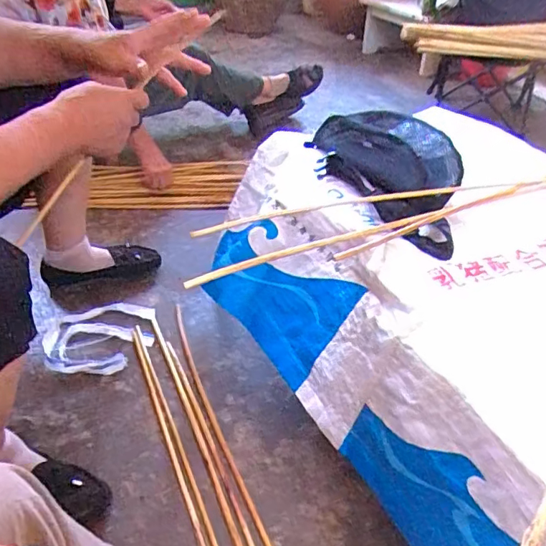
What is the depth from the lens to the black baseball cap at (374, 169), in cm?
78.5
